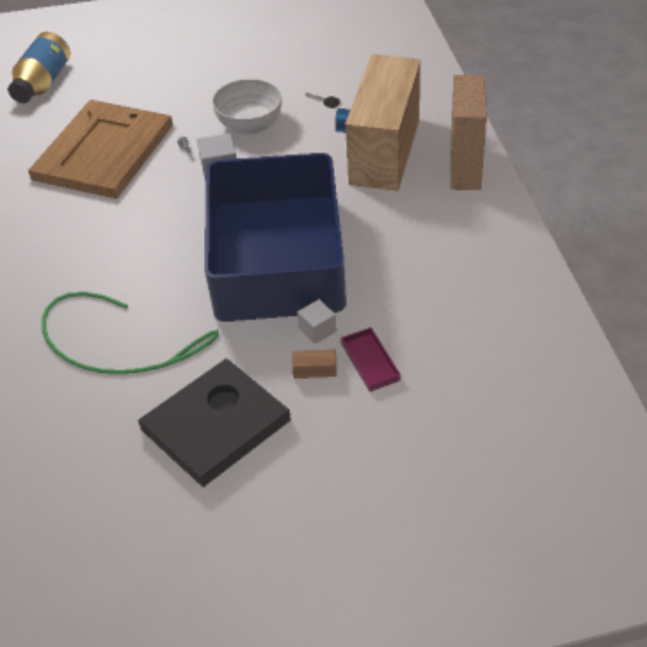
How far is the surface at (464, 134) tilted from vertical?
0 degrees

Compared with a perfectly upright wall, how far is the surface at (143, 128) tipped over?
89 degrees

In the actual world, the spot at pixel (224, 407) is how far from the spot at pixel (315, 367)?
9.8cm

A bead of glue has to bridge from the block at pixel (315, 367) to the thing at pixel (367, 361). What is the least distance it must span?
1.3cm

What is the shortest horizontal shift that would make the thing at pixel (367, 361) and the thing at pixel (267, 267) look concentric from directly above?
19.2cm

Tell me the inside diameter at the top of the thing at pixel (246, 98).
8.3cm

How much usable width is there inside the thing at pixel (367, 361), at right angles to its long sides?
3.2cm

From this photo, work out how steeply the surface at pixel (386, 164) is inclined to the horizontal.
90 degrees

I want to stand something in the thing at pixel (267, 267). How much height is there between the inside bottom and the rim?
6.2cm

